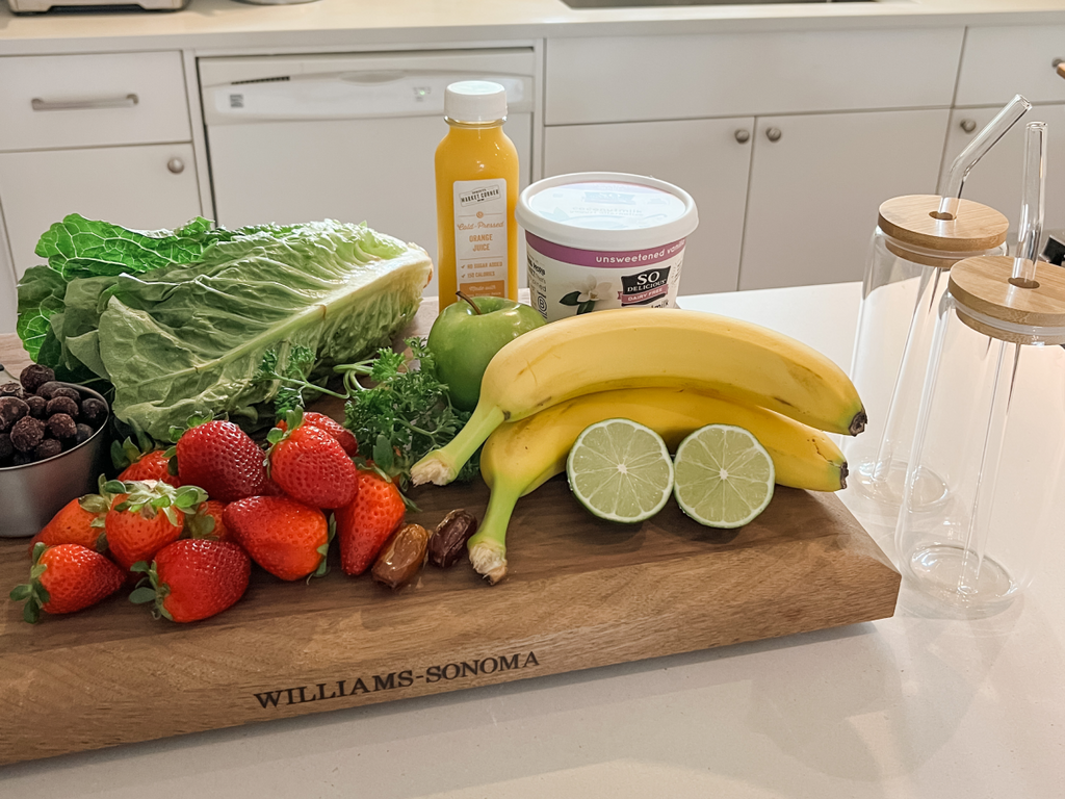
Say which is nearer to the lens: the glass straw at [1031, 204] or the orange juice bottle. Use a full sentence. Of the glass straw at [1031, 204] and the orange juice bottle, nearest the camera position is the glass straw.
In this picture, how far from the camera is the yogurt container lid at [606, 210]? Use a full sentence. The range from the camera to the yogurt container lid at [606, 210] is 32.2 inches.
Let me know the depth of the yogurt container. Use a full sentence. The yogurt container has a depth from the camera of 31.0 inches.
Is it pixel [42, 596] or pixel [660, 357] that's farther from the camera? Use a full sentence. Of the two, pixel [42, 596] and pixel [660, 357], the farther is pixel [660, 357].
